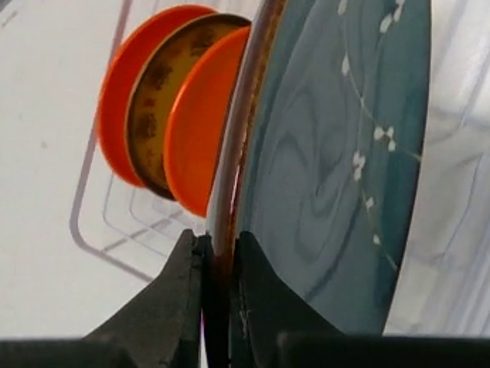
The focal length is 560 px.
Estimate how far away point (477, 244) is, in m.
0.41
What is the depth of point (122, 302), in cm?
56.9
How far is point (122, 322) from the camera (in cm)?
8.7
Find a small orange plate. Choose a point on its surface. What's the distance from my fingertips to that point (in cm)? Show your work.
Where the fingertips would meet: at (213, 242), depth ≈ 14.9 cm
Small orange plate: at (200, 109), depth ≈ 37.2 cm
Forward = object depth − fingertip depth = 37.2 − 14.9 = 22.3 cm
Right of the fingertips ≈ -1.2 cm
Down from the fingertips ≈ -5.4 cm
Straight-line distance = √(forward² + right² + down²) = √(22.3² + (-1.2)² + (-5.4)²) = 23.0 cm
